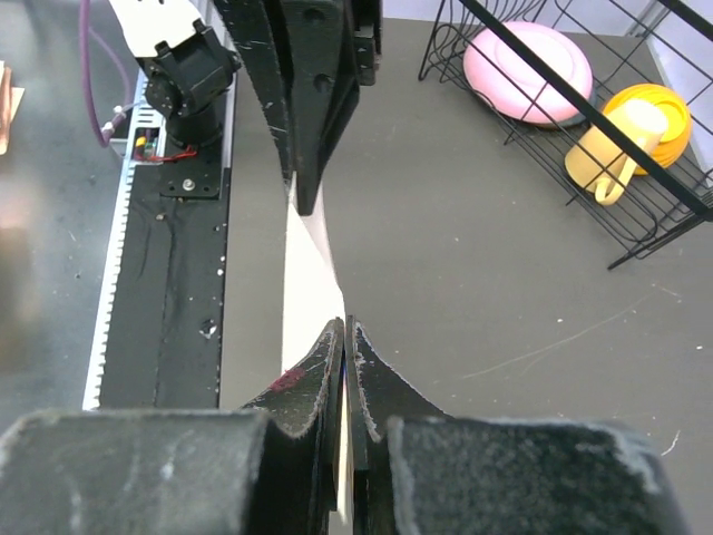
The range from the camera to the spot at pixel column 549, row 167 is 622 mm.
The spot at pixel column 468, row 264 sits 547 mm from the camera.
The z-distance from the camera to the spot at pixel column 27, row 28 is 593 mm.
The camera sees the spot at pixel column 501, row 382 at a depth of 494 mm.
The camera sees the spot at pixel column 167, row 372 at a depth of 446 mm.
